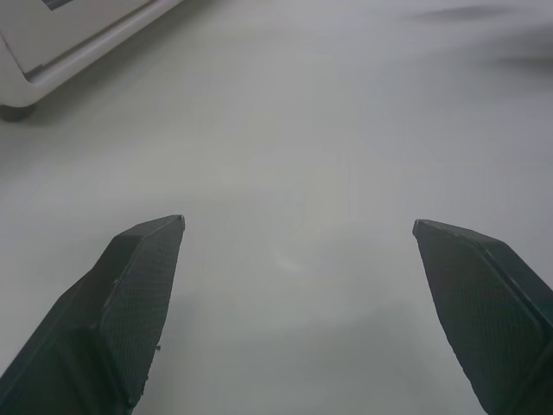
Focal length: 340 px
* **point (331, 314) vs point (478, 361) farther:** point (331, 314)
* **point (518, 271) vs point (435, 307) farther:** point (435, 307)
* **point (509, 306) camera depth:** 64 mm
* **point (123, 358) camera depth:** 64 mm
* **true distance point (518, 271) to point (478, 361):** 20 mm
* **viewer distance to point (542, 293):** 62 mm
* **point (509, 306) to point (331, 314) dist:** 54 mm
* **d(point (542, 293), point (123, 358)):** 79 mm
